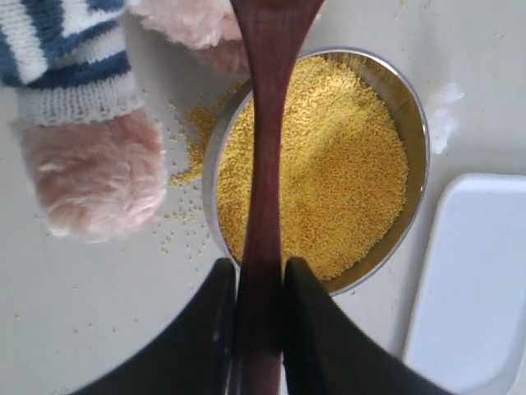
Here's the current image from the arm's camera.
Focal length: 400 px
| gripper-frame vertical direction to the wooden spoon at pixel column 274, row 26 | up |
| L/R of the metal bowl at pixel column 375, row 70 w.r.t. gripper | right |
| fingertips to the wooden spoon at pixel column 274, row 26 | 7.3 centimetres |
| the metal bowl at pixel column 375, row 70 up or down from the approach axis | up |
